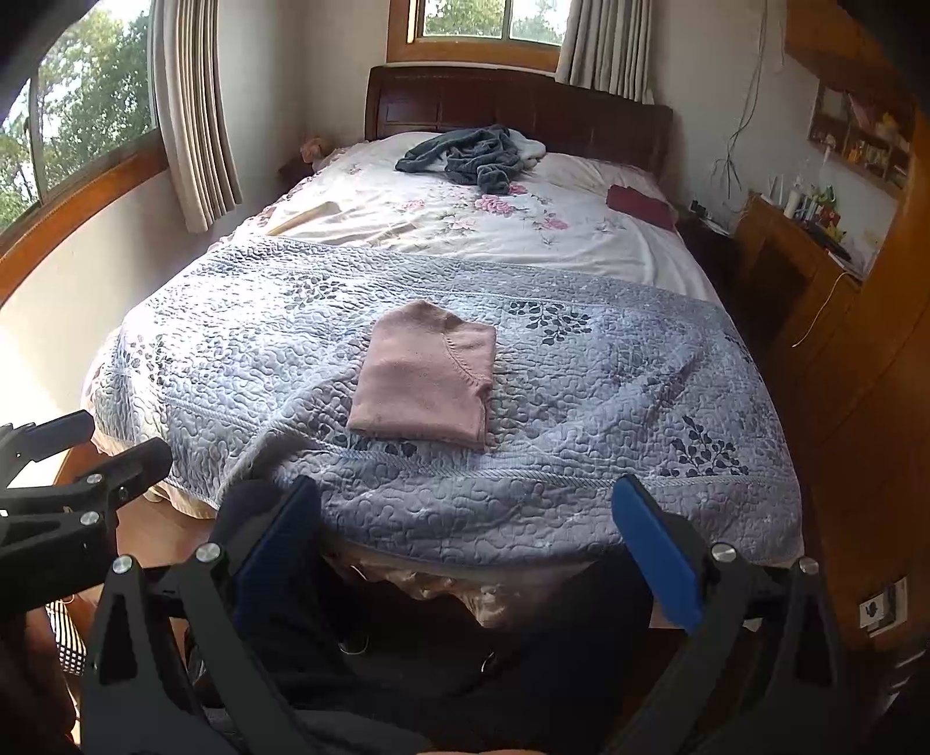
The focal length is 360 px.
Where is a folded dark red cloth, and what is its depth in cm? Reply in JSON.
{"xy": [639, 207], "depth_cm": 137.4}
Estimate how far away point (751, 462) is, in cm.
51.4
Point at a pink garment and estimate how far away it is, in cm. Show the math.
Pixel: (427, 378)
Edges: (362, 364), (493, 380)
Apparent size = sqrt((493 - 362)**2 + (380 - 364)**2) = 132 px
Actual size ~ 22.5 cm
Depth = focal length * actual size / apparent size = 360 * 22.5 / 132 = 61.4 cm
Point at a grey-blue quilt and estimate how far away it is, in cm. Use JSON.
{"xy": [611, 406], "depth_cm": 60.4}
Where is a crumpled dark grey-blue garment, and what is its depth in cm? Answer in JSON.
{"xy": [471, 154], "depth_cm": 141.3}
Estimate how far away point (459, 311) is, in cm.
81.5
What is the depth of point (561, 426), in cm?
58.1
